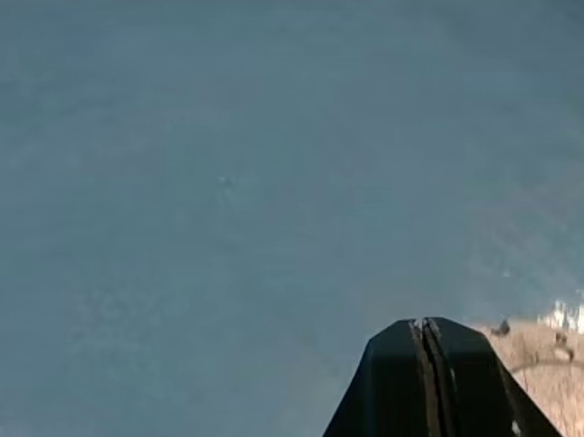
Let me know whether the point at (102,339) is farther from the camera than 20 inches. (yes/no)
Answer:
no
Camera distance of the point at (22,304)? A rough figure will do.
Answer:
roughly 19 centimetres
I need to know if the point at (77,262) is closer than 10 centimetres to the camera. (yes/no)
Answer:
no
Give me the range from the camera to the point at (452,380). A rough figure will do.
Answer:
roughly 7 centimetres
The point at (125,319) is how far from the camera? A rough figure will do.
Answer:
roughly 19 centimetres
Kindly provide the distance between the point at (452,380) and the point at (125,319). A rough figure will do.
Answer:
roughly 14 centimetres
